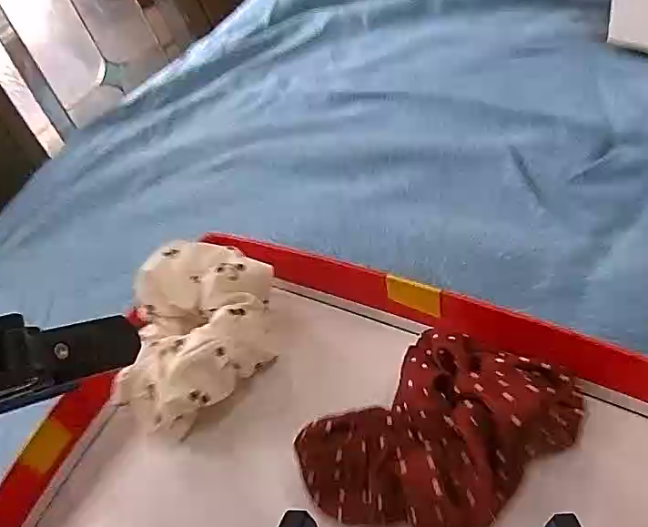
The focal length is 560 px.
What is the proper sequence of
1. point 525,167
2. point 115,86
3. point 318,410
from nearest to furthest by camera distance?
point 318,410, point 525,167, point 115,86

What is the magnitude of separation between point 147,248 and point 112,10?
2.486 feet

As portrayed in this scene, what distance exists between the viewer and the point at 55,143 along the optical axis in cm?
89.6

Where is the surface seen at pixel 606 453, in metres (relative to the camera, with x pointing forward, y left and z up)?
(0.160, -0.093, -0.061)

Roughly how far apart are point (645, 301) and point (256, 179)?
25.1cm

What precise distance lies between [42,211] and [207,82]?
20.4cm

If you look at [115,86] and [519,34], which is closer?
[519,34]

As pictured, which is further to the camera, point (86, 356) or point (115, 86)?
point (115, 86)

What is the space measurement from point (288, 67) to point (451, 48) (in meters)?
0.158

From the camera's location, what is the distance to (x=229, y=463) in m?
0.211

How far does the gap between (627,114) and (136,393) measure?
12.09 inches

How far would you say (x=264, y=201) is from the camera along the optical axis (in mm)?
344

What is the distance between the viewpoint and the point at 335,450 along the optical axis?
172 millimetres

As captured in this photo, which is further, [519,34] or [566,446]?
[519,34]

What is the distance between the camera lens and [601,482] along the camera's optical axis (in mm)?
154

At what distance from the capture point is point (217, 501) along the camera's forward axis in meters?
0.200

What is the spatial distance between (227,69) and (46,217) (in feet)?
0.749

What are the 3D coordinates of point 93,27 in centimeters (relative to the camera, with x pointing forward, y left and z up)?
(88.4, 42.4, 43.5)

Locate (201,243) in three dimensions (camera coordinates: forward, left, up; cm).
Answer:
(25.9, 5.7, 1.1)

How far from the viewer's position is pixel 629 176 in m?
0.257

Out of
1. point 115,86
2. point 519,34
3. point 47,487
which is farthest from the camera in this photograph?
point 115,86

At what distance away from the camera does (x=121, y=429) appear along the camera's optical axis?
0.814ft

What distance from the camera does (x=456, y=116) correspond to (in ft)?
1.114
